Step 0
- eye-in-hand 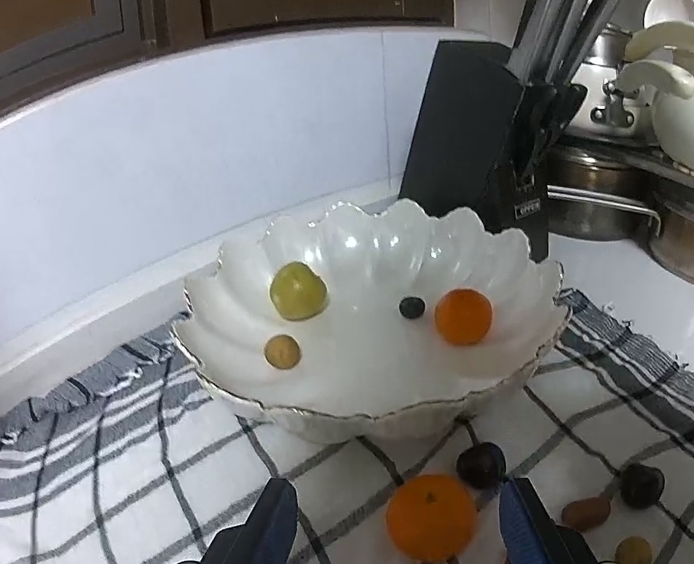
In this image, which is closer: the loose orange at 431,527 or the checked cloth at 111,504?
the loose orange
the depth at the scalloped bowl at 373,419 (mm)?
214 mm
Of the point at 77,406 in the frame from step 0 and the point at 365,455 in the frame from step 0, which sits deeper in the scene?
the point at 77,406 in the frame from step 0
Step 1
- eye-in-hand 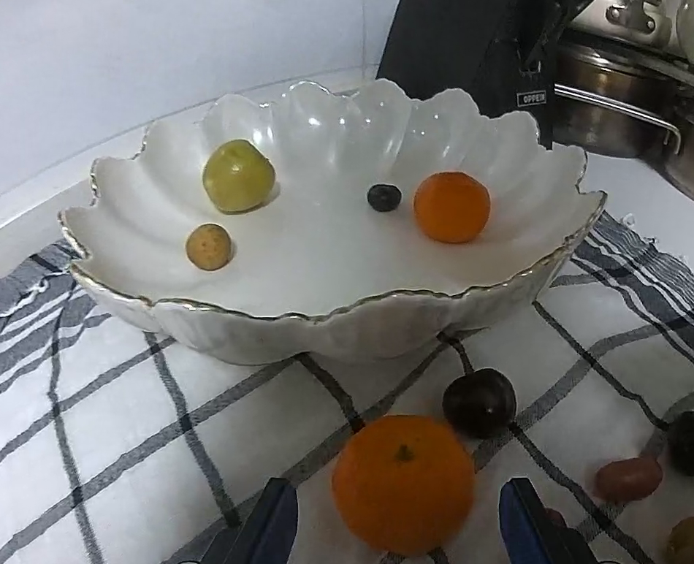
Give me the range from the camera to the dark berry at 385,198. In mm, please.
287 mm
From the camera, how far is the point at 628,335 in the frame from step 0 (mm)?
335 mm
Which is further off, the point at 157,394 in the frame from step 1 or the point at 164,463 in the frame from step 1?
the point at 157,394 in the frame from step 1
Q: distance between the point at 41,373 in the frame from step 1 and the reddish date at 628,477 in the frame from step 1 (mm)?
292 mm
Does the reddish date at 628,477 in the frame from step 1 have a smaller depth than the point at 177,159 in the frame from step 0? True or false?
true
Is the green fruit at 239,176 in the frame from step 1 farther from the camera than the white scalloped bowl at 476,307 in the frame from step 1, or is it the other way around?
the green fruit
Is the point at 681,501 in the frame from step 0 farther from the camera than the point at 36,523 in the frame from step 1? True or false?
true
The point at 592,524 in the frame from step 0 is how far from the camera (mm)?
193 mm
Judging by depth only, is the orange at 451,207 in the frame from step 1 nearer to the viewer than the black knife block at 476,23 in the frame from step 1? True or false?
true
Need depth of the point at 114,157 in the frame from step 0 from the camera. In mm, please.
356 mm
